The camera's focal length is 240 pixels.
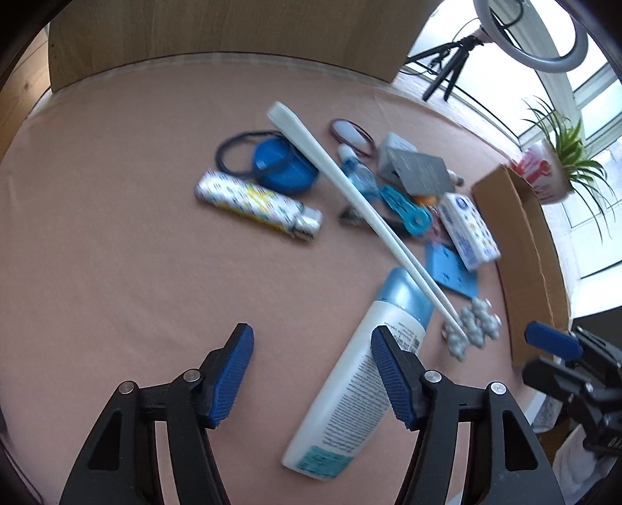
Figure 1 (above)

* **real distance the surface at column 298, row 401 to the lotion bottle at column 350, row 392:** 3.1 centimeters
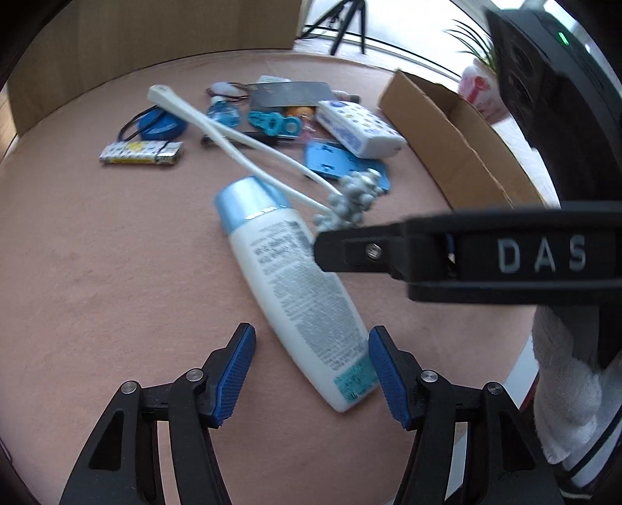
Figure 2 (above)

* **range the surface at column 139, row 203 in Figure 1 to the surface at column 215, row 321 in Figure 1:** 9.0 centimeters
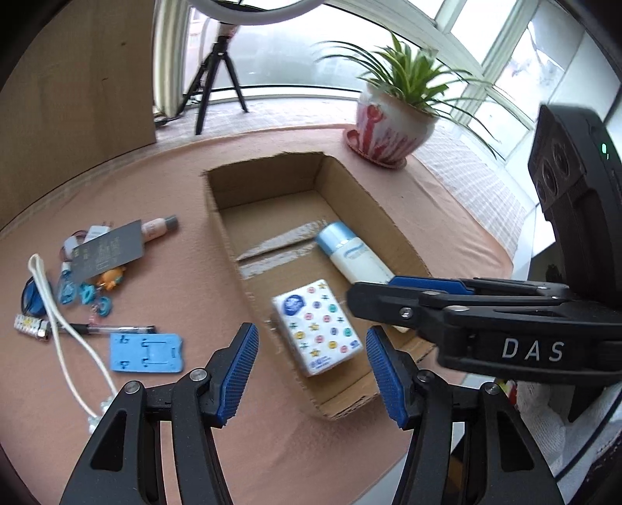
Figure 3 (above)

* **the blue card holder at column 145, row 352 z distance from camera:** 17.5 centimeters
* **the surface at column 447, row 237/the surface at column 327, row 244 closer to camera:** the surface at column 327, row 244
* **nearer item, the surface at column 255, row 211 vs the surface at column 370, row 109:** the surface at column 255, row 211
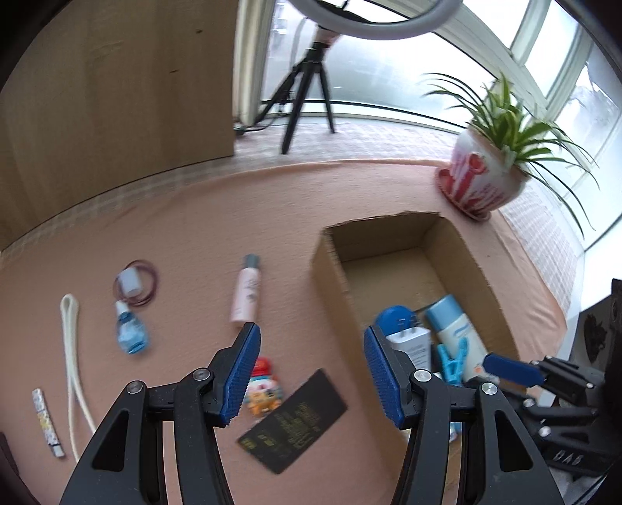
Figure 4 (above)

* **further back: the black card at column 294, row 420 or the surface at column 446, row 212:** the surface at column 446, row 212
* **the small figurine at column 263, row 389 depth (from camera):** 17.9 centimeters
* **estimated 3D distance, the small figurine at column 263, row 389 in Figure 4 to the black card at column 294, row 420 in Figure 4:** 4.3 centimeters
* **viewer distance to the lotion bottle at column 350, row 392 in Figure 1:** 10.9 centimeters
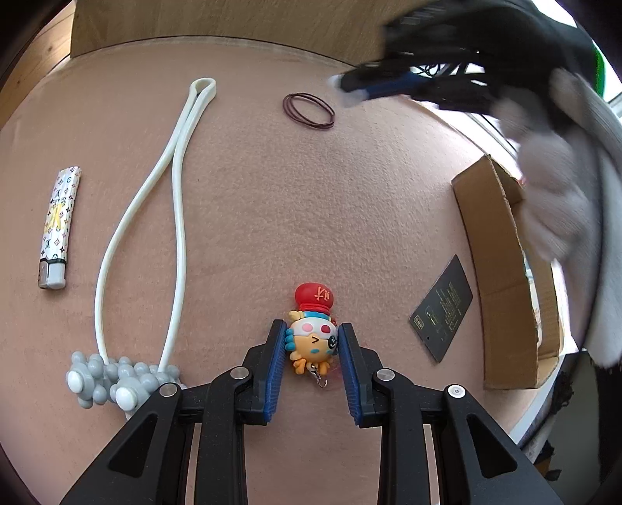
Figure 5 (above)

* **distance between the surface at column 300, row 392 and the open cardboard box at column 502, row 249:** 23.8 centimeters
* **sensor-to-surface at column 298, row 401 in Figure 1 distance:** 12.0 centimeters
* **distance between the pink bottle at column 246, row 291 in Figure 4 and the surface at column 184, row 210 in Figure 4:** 14.1 centimeters
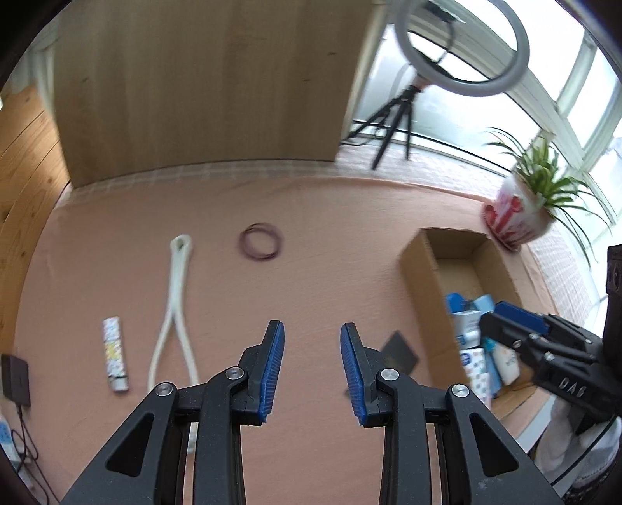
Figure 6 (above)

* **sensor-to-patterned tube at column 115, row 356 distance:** 18.0 centimeters
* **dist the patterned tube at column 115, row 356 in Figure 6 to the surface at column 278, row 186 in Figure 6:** 32.7 centimeters
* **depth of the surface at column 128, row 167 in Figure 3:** 28.4 centimeters
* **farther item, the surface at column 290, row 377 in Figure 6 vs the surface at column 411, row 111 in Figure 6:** the surface at column 411, row 111 in Figure 6
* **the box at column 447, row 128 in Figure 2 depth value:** 18.1 centimeters
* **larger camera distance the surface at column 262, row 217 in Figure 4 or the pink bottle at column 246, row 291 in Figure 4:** the surface at column 262, row 217 in Figure 4
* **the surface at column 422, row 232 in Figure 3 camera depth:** 36.7 centimeters
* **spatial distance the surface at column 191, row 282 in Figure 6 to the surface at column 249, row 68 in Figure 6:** 32.8 centimeters
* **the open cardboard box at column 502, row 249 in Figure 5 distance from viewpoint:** 19.5 centimeters
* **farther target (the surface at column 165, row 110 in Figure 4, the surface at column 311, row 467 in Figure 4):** the surface at column 165, row 110 in Figure 4
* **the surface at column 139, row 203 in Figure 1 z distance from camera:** 12.1 centimeters
